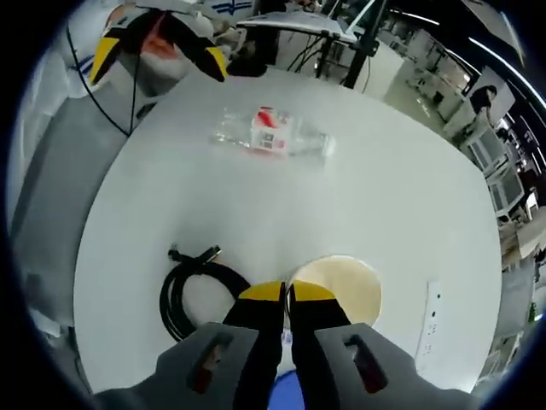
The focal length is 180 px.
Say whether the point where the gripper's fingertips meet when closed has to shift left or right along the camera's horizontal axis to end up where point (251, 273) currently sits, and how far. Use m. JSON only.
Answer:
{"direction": "left", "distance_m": 0.045}

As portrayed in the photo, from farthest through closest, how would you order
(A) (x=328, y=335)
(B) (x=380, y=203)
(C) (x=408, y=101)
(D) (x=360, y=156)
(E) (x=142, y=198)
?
1. (C) (x=408, y=101)
2. (D) (x=360, y=156)
3. (B) (x=380, y=203)
4. (E) (x=142, y=198)
5. (A) (x=328, y=335)

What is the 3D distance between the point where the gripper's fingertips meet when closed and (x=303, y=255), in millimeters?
70

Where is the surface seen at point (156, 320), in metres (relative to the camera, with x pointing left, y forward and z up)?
(0.145, 0.133, -0.140)

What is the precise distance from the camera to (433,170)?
313mm

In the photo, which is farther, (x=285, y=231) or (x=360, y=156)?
(x=360, y=156)

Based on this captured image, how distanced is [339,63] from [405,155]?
262.8cm

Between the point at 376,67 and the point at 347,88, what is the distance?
1.386 meters

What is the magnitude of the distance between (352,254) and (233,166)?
192mm

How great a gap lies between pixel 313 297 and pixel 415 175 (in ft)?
1.104

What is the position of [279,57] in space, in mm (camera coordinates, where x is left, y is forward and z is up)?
(33, 1343, 1354)

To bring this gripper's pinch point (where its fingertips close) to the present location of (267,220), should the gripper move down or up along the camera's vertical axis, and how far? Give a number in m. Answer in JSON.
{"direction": "up", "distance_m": 0.030}

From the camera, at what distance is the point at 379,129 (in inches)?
12.93

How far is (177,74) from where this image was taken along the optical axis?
463 mm

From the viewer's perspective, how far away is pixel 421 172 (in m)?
0.297

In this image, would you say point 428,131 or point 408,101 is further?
point 408,101

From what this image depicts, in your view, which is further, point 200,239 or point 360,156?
point 360,156

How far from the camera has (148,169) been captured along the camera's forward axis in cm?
21.2

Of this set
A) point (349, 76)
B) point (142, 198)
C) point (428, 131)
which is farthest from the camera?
point (349, 76)

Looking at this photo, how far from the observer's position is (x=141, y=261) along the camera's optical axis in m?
0.159

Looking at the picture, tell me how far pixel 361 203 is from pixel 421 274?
6.17 inches

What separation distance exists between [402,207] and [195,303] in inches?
12.56

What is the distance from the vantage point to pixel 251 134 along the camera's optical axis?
0.220m

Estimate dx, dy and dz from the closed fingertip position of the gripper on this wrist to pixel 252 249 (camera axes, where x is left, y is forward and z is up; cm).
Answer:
(4.4, 6.4, 0.0)

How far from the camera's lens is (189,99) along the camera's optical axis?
11.39 inches

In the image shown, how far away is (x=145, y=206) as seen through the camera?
189mm

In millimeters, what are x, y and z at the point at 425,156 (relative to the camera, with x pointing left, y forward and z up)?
(-344, 328, 102)
